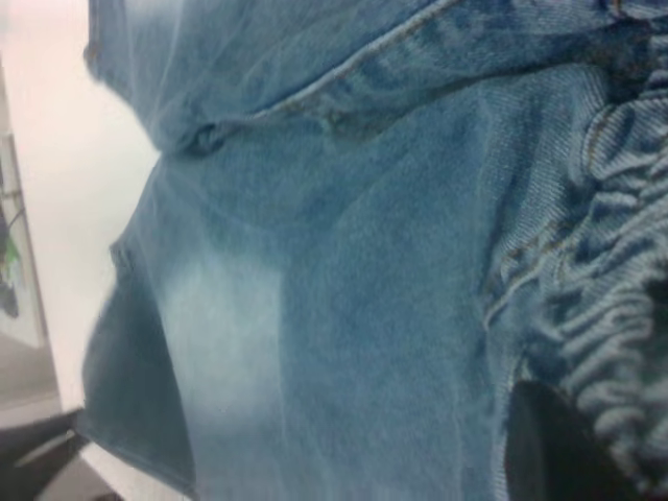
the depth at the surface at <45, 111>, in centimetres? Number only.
69
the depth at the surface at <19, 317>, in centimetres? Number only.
178
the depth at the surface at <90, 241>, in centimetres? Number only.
64
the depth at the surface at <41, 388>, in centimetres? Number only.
268
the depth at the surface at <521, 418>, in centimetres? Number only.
11
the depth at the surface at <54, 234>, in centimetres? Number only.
75
